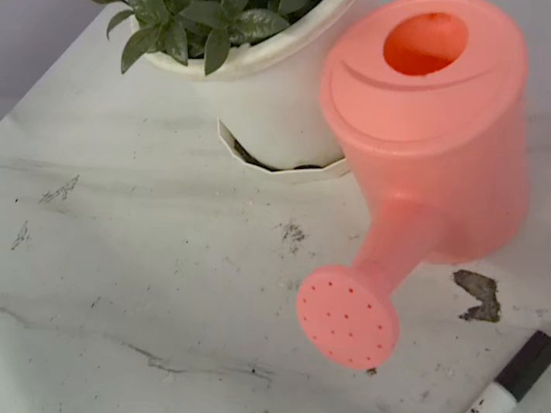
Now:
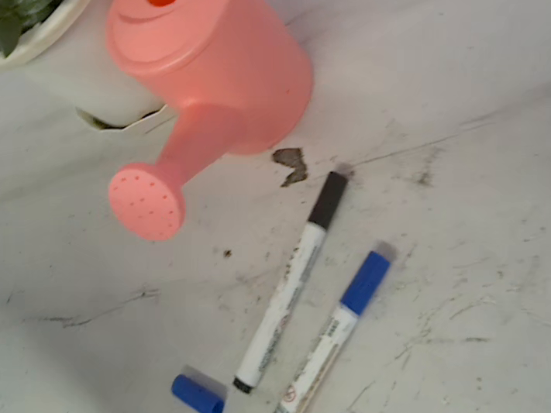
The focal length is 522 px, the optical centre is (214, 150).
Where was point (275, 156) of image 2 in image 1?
[458, 276]
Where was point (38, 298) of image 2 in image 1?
[127, 318]
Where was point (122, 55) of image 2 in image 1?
[341, 116]
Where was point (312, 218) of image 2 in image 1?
[502, 380]
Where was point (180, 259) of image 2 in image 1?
[307, 348]
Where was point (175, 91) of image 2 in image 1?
[392, 179]
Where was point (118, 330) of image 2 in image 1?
[214, 399]
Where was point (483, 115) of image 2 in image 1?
out of view
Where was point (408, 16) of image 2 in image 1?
out of view
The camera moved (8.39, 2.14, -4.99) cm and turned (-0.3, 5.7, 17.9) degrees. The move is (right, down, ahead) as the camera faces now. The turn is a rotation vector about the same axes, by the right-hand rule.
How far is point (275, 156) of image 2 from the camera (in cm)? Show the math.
In image 1: (458, 276)
Lens distortion: small, but non-square pixels can throw off triangulation
Depth by eye: about 37.2 cm
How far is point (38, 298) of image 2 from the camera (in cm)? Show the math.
In image 1: (127, 318)
Lens distortion: small, but non-square pixels can throw off triangulation
Depth by eye: about 44.3 cm
